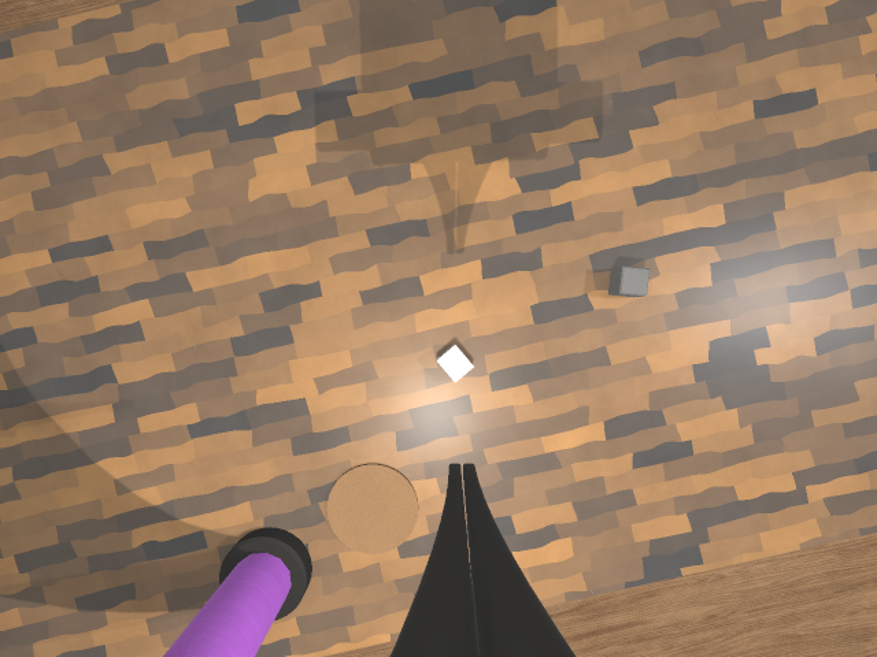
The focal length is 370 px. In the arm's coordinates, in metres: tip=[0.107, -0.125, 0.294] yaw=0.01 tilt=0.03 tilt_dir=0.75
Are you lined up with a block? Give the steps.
Block: at (455, 363)
Spot straight below the gripper: (447, 374)
Error right in the image: about 0.008 m
Error up in the image: about 0.015 m
Image right, in the arm's axes = (cos(yaw), sin(yaw)) = (cos(0.01), sin(0.01)) = (1.000, 0.010)
Image up, in the arm's axes = (-sin(yaw), cos(yaw)) = (-0.010, 1.000)
Move = error right * image right + error up * image up = 0.008 * (1.000, 0.010) + 0.015 * (-0.010, 1.000) = (0.008, 0.015) m
Target = tip + move = (0.107, -0.125) + (0.008, 0.015) = (0.115, -0.110) m
Length of the move = sqrt(0.008^2 + 0.015^2) = 0.017 m
Lined up (within 0.02 m)? 0.017 < 0.02, so yes
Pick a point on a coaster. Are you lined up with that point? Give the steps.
Coaster: at (373, 508)
Spot straight below the gripper: (447, 374)
Error right in the image: about -0.079 m
Error up in the image: about -0.140 m
Image right, in the arm's axes = (cos(yaw), sin(yaw)) = (cos(0.01), sin(0.01)) = (1.000, 0.010)
Image up, in the arm's axes = (-sin(yaw), cos(yaw)) = (-0.010, 1.000)
Move = error right * image right + error up * image up = -0.079 * (1.000, 0.010) + (-0.140) * (-0.010, 1.000) = (-0.078, -0.141) m
Target = tip + move = (0.107, -0.125) + (-0.078, -0.141) = (0.029, -0.266) m
Length of the move = sqrt((-0.078)^2 + (-0.141)^2) = 0.161 m
Lined up (within 0.02 m)? 0.161 >= 0.02, so no
